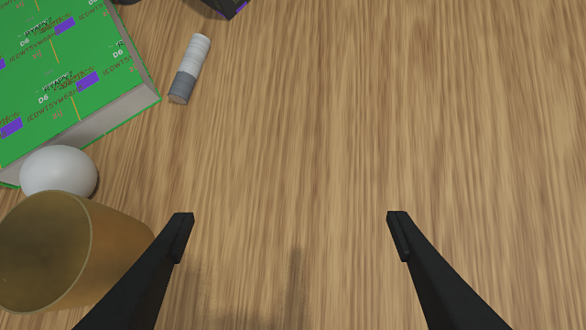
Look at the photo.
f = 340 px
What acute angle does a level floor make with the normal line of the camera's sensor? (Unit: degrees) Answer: 69
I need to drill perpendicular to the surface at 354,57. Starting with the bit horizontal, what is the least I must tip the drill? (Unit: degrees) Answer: 90
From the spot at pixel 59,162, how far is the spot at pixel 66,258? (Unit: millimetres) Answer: 74
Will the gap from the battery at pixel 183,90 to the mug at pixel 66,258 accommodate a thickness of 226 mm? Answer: No
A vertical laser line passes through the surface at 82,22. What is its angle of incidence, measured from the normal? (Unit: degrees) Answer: 0
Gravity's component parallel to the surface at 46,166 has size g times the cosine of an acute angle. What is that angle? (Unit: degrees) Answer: 67
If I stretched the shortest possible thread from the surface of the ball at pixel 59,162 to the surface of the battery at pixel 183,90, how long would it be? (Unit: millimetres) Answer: 83
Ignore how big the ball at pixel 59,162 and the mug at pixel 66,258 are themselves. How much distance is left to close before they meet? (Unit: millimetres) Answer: 19
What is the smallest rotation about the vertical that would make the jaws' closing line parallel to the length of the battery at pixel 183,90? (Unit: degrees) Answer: 74
